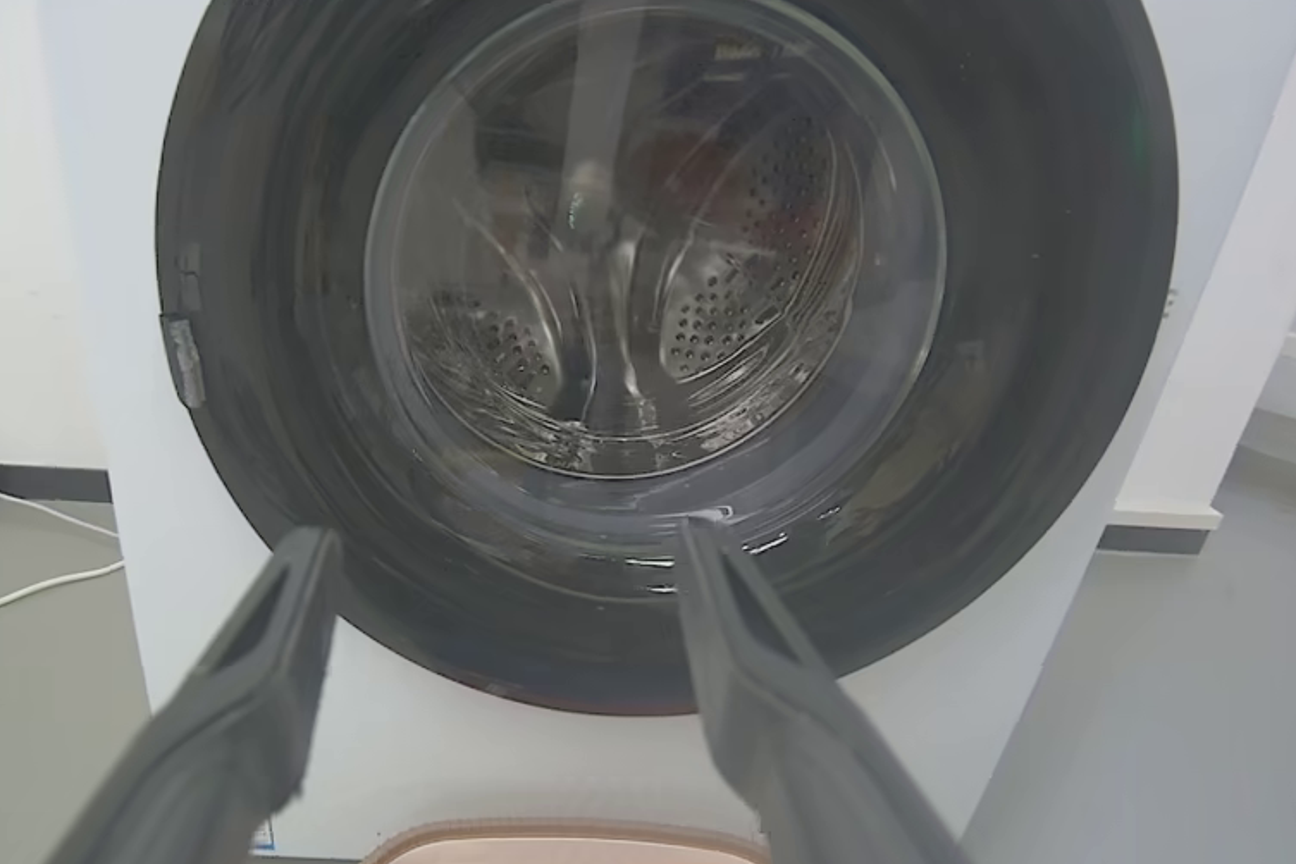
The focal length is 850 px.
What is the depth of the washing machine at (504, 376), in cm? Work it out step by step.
Real size ≈ 54.9 cm
Opposite edges: (95, 376), (1141, 376)
Size in pixels = 1141 - 95 = 1046 px
Distance from the camera = focal length * real size / size in pixels = 850 * 54.9 / 1046 = 44.6 cm
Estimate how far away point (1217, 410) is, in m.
1.127
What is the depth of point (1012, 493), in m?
0.453
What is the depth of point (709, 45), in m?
0.403
